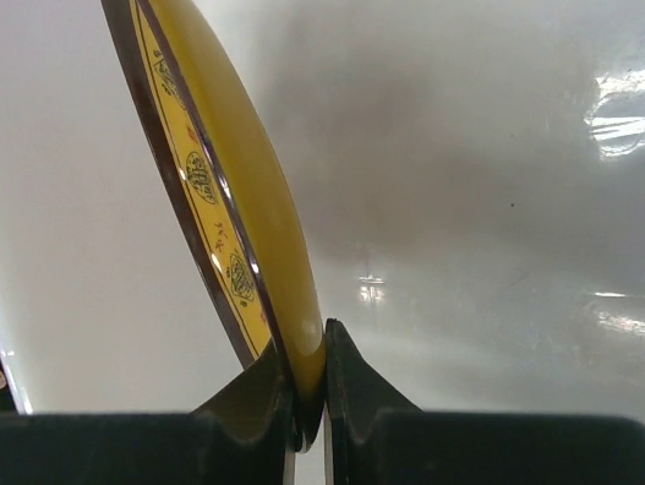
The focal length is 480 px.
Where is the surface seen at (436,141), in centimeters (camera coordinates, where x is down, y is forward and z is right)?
(-3.9, 18.8, 4.4)

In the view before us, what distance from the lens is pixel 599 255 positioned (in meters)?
0.16

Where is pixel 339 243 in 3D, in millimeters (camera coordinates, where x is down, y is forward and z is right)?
(1, 232, 8)

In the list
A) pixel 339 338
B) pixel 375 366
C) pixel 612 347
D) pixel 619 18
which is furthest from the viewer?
pixel 375 366

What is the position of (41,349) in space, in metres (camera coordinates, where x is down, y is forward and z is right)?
(0.048, 0.210, -0.126)

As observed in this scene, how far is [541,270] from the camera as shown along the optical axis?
173 millimetres

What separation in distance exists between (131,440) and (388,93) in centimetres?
18.4

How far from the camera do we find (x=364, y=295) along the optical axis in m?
0.23

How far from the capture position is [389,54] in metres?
0.19

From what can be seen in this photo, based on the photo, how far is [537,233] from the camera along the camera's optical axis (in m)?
0.17

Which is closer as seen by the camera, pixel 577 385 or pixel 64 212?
pixel 577 385

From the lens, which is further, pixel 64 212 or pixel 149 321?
pixel 149 321

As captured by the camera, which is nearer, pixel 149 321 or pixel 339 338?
pixel 339 338

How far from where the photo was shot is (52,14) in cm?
21.2

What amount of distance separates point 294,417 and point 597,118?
129 mm

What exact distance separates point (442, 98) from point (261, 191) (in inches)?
4.37

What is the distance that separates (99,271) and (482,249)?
17.3 cm

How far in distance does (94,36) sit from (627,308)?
0.25 m

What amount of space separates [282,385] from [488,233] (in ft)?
0.39

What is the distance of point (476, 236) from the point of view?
187mm

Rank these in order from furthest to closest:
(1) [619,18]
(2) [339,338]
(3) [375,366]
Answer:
(3) [375,366] > (1) [619,18] > (2) [339,338]

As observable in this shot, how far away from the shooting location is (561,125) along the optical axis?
15.9 centimetres

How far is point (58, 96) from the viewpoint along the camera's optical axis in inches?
8.39
